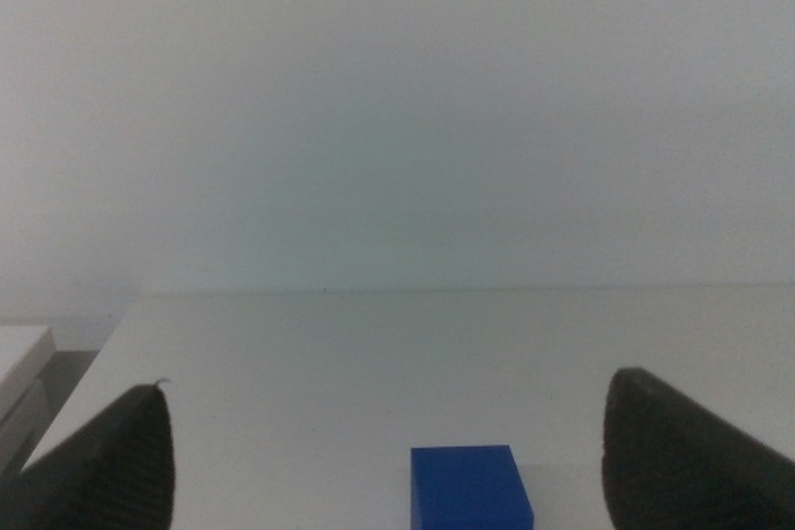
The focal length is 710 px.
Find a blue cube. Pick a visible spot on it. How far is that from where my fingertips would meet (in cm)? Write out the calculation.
Where the fingertips would meet: at (387, 432), depth ≈ 11.9 cm
Blue cube: at (470, 488), depth ≈ 33.6 cm
Ahead = object depth - fingertip depth = 33.6 - 11.9 = 21.7 cm
Right of the fingertips ≈ 4.6 cm
Down from the fingertips ≈ 8.2 cm
Straight-line distance = sqrt(ahead^2 + right^2 + down^2) = sqrt(21.7^2 + 4.6^2 + 8.2^2) = 23.6 cm
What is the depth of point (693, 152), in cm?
60.6
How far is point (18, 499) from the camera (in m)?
0.084
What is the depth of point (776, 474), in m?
0.082
